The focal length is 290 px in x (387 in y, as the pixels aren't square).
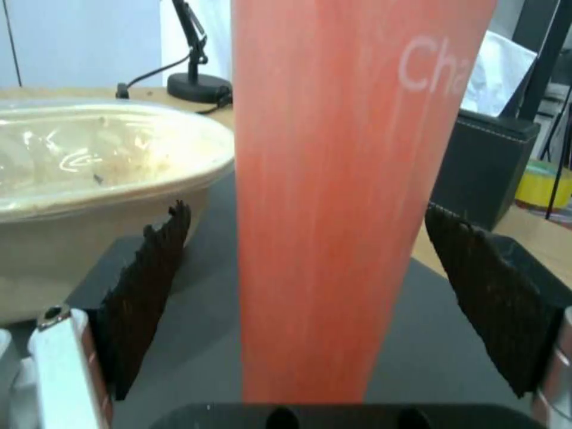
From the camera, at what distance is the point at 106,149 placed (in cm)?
23.6

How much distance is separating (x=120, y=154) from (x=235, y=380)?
0.169 meters

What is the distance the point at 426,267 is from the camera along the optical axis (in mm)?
279

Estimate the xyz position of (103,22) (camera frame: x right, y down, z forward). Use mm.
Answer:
(-562, -438, 882)

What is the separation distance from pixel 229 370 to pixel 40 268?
0.105m

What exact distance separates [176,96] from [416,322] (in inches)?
22.71

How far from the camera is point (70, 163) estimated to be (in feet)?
0.727

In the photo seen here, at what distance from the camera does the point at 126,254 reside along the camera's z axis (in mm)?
89

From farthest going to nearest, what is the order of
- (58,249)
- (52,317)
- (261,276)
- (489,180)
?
(489,180)
(58,249)
(261,276)
(52,317)

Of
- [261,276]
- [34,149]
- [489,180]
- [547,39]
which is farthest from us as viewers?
[547,39]

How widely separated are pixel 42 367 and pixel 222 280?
0.171m

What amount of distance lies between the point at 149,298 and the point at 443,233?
0.358 ft

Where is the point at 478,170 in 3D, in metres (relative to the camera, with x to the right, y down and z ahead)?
(0.214, -0.036, 0.321)

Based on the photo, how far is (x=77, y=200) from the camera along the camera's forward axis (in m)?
0.123

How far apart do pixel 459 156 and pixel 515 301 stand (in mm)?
291

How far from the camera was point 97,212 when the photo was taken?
134 millimetres

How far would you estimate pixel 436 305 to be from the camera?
243mm

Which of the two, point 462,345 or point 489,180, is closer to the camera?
point 462,345

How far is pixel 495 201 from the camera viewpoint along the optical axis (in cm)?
31.7

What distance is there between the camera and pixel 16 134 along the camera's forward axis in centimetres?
20.5

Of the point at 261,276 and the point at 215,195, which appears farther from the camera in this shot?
the point at 215,195

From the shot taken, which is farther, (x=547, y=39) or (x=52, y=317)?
(x=547, y=39)

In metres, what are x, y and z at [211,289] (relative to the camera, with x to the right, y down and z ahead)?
(-0.058, 0.044, 0.223)
